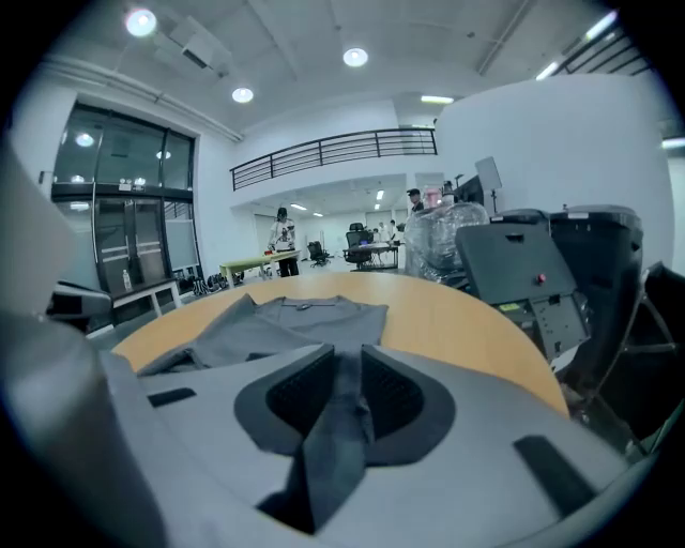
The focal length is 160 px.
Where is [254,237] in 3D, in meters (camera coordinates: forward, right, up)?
(5.545, -3.408, 1.141)

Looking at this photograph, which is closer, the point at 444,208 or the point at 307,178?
the point at 444,208

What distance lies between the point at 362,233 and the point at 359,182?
159.1 centimetres

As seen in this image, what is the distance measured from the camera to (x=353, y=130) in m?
3.579

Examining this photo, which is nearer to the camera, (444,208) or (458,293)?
(458,293)

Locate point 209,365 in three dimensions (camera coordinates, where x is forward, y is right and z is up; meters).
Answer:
(0.192, -0.221, -0.160)

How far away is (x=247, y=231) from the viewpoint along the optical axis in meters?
5.196

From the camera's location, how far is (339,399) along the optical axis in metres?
0.155

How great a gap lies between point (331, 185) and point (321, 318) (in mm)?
4411

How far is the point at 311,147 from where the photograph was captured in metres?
3.799

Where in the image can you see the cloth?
[332,428]

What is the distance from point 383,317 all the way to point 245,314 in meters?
0.338

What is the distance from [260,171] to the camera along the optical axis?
13.646 feet

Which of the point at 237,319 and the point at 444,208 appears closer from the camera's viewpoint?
the point at 237,319

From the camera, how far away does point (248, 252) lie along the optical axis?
17.170 feet

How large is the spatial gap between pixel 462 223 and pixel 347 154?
395.6cm

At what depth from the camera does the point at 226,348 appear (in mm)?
240

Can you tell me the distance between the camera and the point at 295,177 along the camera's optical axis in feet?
12.866
